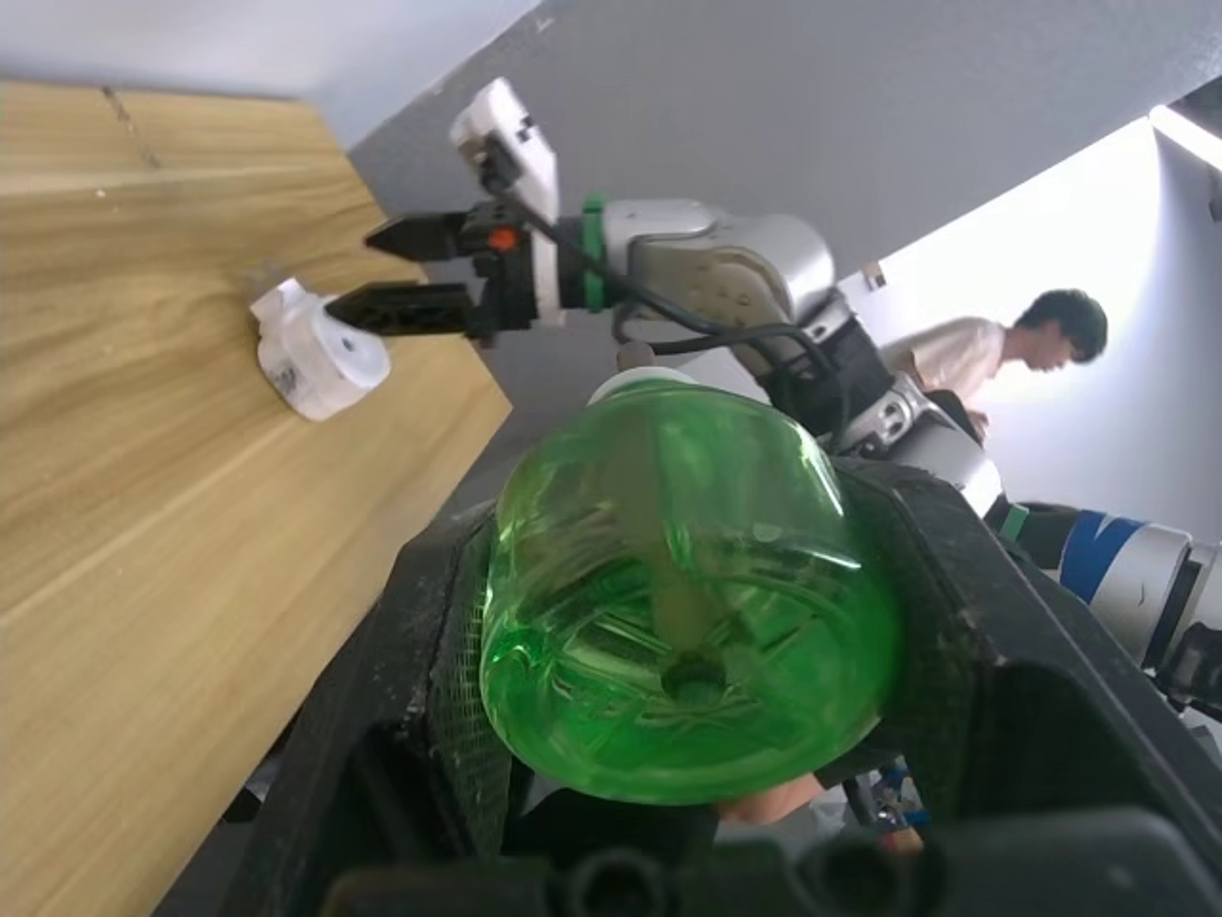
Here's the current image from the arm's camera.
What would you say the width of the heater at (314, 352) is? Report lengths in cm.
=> 4.4 cm
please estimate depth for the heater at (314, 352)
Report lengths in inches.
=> 14.6 in
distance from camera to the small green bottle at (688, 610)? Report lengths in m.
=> 0.074 m
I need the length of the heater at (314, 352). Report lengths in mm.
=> 73 mm
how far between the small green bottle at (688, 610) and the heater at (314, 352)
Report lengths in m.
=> 0.340 m
